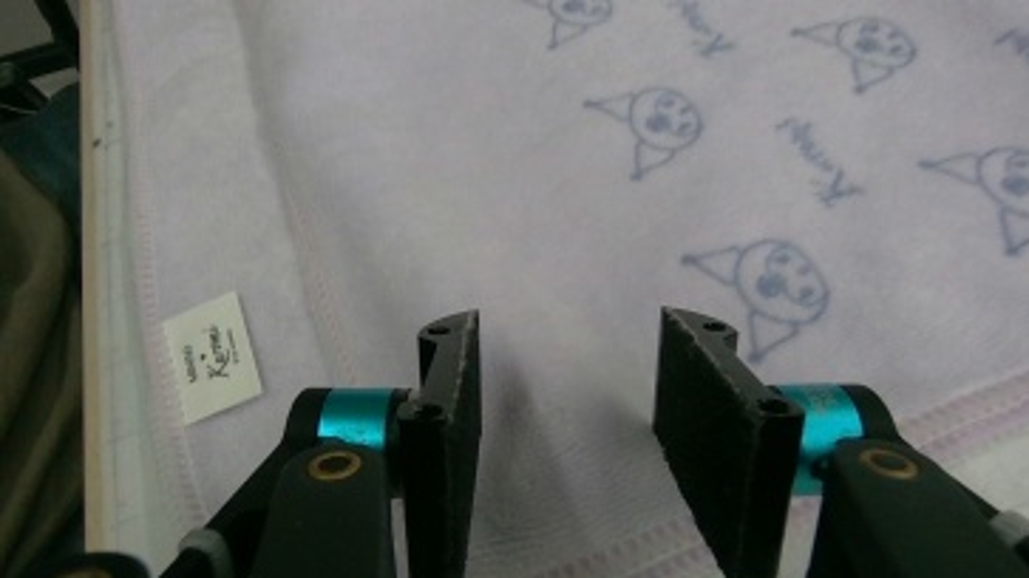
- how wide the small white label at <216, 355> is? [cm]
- It measures about 2.3 centimetres.
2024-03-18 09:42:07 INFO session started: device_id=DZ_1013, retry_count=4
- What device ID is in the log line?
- DZ_1013
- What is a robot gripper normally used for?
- It is used to grasp and hold objects.
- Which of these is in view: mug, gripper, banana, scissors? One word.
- Gripper
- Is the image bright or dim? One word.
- Dim
